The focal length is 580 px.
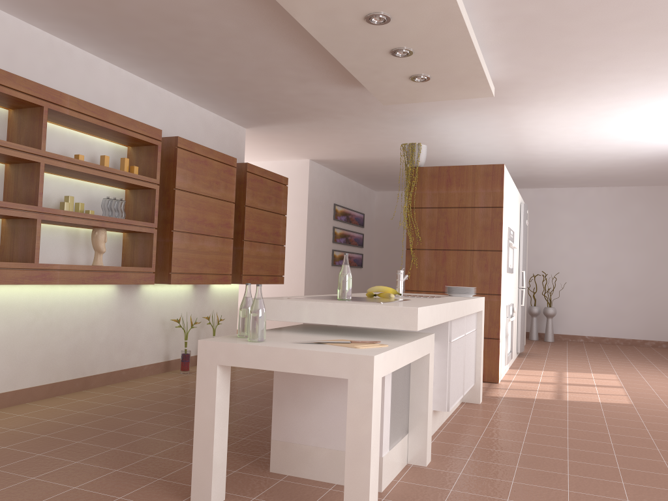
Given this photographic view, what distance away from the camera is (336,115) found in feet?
18.8

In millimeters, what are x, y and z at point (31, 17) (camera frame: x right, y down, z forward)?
(-1940, -1492, 3711)

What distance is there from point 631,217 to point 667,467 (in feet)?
23.0

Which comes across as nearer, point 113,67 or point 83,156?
point 83,156

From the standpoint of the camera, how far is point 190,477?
2570 mm

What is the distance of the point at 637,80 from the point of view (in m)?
4.43

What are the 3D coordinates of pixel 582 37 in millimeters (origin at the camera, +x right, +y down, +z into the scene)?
(1584, -1360, 3693)

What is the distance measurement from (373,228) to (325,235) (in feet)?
7.39

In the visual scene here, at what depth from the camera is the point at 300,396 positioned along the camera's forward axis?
2646 mm

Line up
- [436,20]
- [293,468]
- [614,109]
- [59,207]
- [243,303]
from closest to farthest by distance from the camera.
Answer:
[243,303], [293,468], [436,20], [59,207], [614,109]

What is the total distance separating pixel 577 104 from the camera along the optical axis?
506 cm

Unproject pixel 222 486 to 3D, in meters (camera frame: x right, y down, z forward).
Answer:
(-0.45, 0.94, 2.32)

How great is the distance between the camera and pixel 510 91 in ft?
15.7

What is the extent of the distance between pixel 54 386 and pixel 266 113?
3.13 m

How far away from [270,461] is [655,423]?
2.79m

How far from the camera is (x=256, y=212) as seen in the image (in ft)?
19.3

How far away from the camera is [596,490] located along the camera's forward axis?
261 centimetres

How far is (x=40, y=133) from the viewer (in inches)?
137

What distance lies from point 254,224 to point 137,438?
3010mm

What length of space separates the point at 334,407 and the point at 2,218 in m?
2.38

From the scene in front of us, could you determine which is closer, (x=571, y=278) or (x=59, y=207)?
(x=59, y=207)

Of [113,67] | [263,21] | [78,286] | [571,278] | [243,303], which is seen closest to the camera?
[243,303]

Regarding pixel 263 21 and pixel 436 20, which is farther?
pixel 263 21
